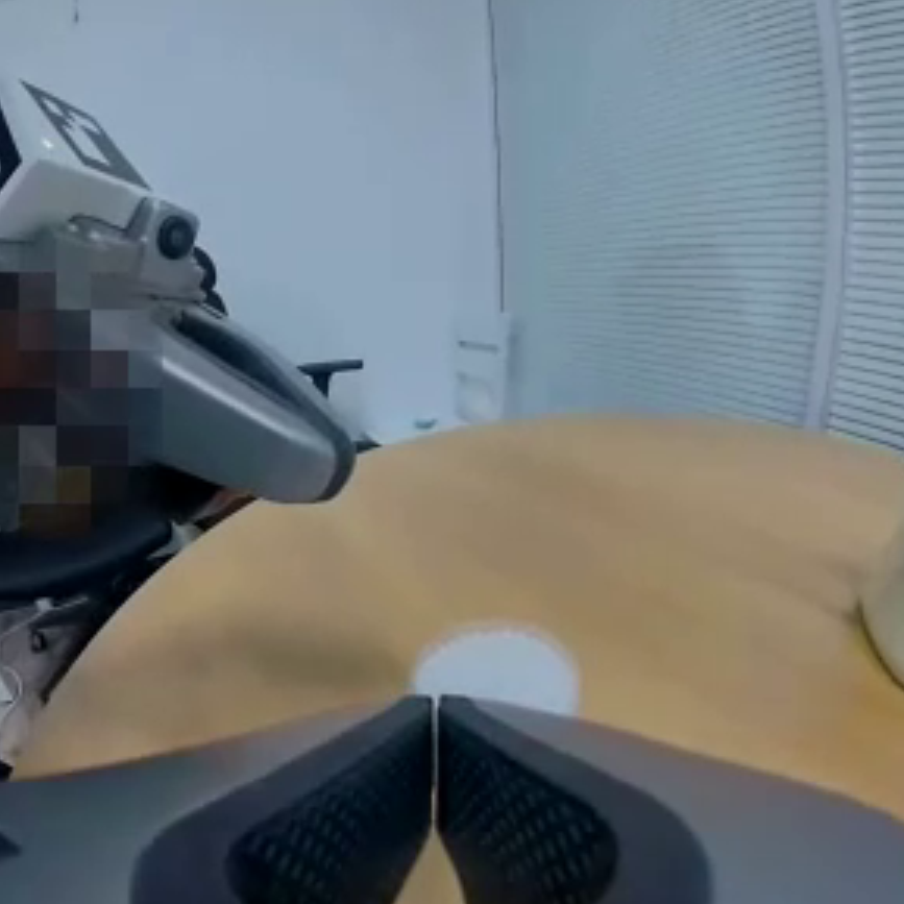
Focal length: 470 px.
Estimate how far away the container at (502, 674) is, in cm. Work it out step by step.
Physical size ≈ 5.5 cm
Opposite edges: (423, 654), (578, 676)
Size in the image = √((578 − 423)² + (676 − 654)²) = 157 px
Distance = focal length × physical size / size in the image = 470 × 5.5 / 157 = 16.5 cm
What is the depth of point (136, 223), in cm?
14.8
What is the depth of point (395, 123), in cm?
151.6
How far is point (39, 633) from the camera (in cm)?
121.0
